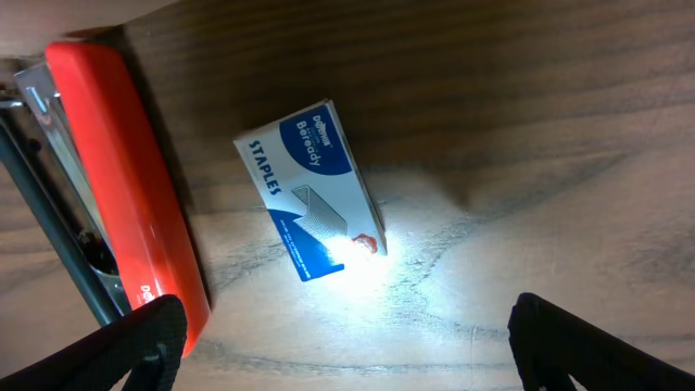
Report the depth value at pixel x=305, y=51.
11cm.
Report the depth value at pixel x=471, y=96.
11cm.
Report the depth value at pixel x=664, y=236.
12cm.
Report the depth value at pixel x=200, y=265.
13cm.
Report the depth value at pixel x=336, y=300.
13cm.
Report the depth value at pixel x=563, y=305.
13cm.
